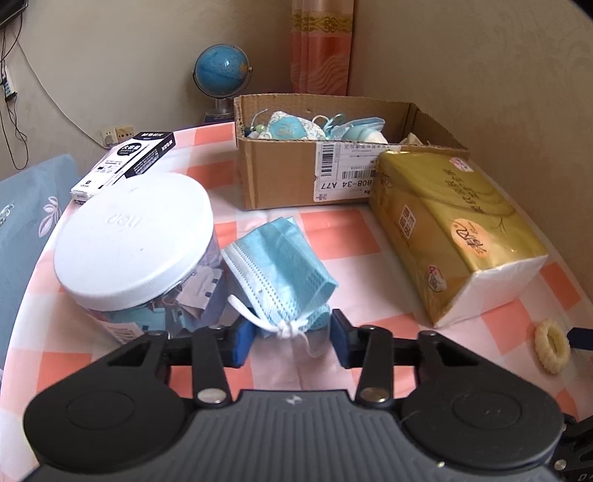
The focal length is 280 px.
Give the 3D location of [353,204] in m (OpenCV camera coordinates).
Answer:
(0.056, -0.042, 0.254)

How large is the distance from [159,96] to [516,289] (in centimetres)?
127.5

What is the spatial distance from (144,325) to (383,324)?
0.140 meters

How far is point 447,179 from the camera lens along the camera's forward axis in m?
0.181

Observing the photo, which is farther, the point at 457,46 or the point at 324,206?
the point at 457,46

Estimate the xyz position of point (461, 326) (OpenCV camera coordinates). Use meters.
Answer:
(0.118, 0.054, 0.163)

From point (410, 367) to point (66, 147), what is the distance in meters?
1.519

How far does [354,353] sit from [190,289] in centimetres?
8.4

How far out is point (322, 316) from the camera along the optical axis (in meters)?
0.137

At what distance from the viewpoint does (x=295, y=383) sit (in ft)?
0.458

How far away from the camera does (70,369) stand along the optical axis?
0.129m

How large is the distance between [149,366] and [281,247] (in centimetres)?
9.4

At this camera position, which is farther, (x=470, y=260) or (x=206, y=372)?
(x=470, y=260)

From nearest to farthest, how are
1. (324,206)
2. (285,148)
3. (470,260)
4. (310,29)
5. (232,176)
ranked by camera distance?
(470,260) < (285,148) < (324,206) < (232,176) < (310,29)

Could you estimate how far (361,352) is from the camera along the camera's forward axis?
0.100 m

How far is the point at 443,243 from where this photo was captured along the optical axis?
0.481 feet

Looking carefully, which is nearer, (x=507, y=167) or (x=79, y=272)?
(x=79, y=272)

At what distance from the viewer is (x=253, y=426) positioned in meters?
0.050

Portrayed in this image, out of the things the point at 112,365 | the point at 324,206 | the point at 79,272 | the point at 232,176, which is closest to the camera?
the point at 112,365

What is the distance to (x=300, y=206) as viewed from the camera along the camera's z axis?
0.247m

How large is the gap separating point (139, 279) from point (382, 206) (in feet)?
0.611

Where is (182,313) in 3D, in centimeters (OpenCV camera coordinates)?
(-5.9, 3.4, 13.5)

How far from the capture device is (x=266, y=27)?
84.6 cm
